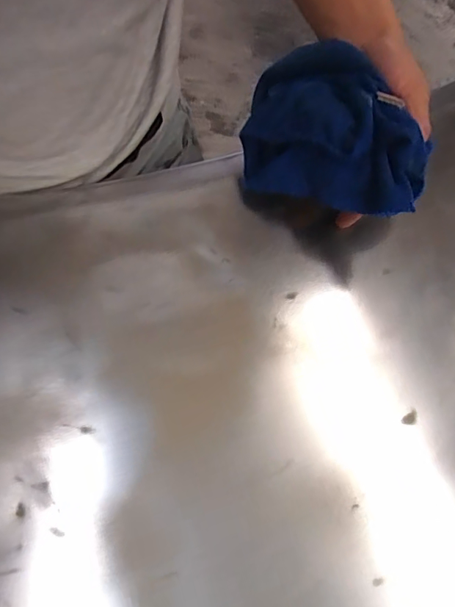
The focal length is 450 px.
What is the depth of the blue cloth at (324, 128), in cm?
36.9
